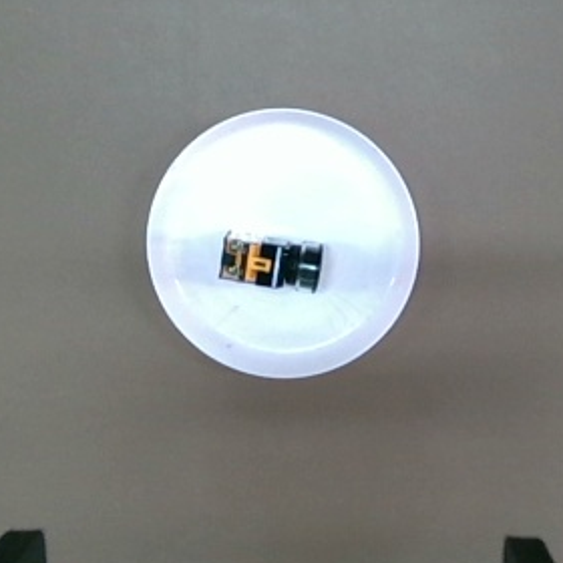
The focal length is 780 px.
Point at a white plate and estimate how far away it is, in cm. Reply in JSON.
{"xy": [276, 173], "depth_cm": 52.8}
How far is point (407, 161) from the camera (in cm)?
53.4
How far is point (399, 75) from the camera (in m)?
0.524
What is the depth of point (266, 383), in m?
0.563
